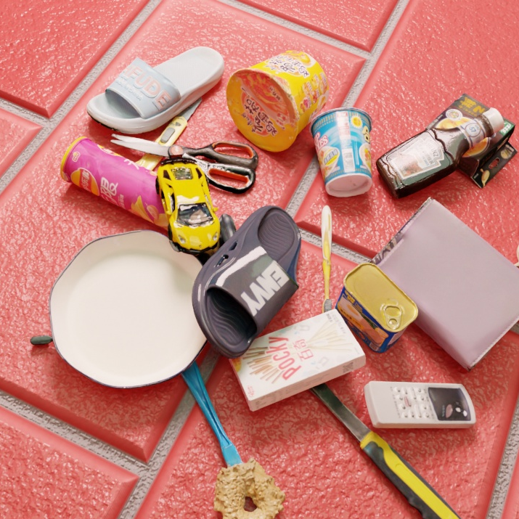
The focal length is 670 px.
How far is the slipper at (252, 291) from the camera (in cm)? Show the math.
Edges: (295, 222), (203, 332)
True span parallel to the image plane: about 18.5 cm
Apparent span = sqrt((295 - 203)^2 + (332 - 222)^2) = 143 px
Distance = focal length * true span / apparent span = 670 * 18.5 / 143 = 86.7 cm
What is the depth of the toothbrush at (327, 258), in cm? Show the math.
Edges: (326, 205), (327, 311)
True span parallel to the image plane: about 15.3 cm
Apparent span = sqrt((327 - 326)^2 + (311 - 205)^2) = 106 px
Distance = focal length * true span / apparent span = 670 * 15.3 / 106 = 96.7 cm
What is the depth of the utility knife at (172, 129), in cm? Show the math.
Edges: (201, 98), (143, 167)
True span parallel to the image plane: about 14.1 cm
Apparent span = sqrt((201 - 143)^2 + (167 - 98)^2) = 90 px
Distance = focal length * true span / apparent span = 670 * 14.1 / 90 = 105.0 cm
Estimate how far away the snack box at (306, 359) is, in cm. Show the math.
Edges: (237, 380), (352, 334)
True span parallel to the image plane: about 15.7 cm
Apparent span = sqrt((352 - 237)^2 + (380 - 334)^2) = 124 px
Distance = focal length * true span / apparent span = 670 * 15.7 / 124 = 84.8 cm
